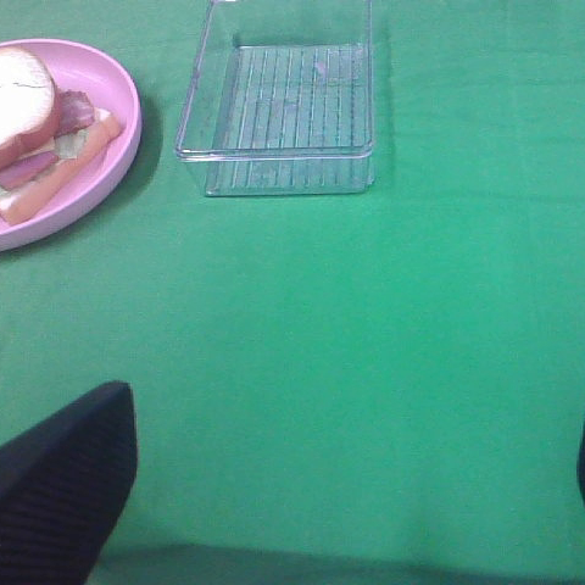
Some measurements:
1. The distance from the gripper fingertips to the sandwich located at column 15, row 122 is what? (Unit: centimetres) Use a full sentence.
The Euclidean distance from the gripper fingertips to the sandwich located at column 15, row 122 is 40.1 cm.
